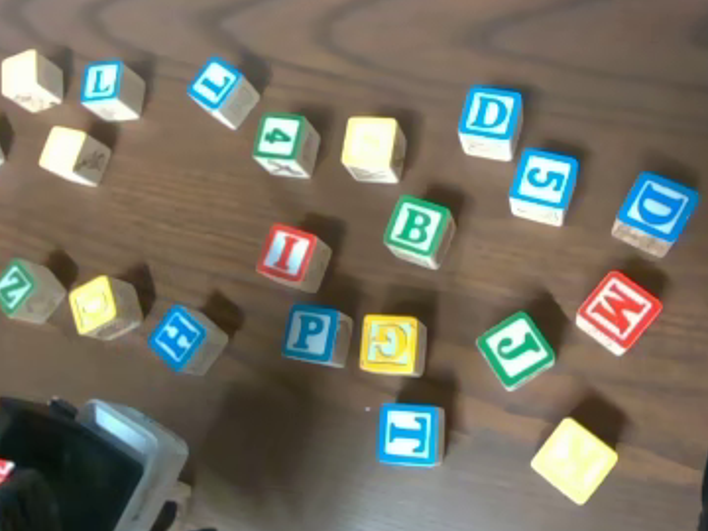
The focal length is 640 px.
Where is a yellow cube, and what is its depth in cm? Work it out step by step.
Location: (575, 459)
Endpoints: (554, 486), (594, 435)
Apparent size = √((594 - 554)² + (486 - 435)²) = 65 px
Physical size ≈ 3.1 cm
Depth = focal length · physical size / apparent size = 640 · 3.1 / 65 = 30.5 cm
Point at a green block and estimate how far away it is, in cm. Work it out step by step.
Location: (514, 349)
Endpoints: (499, 325), (533, 376)
Apparent size = √((533 - 499)² + (376 - 325)²) = 61 px
Physical size ≈ 3.0 cm
Depth = focal length · physical size / apparent size = 640 · 3.0 / 61 = 31.5 cm
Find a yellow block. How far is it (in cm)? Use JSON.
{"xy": [95, 311], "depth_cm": 40.4}
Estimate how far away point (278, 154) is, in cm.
39.2
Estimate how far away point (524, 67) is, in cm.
39.3
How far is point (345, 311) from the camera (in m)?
0.389
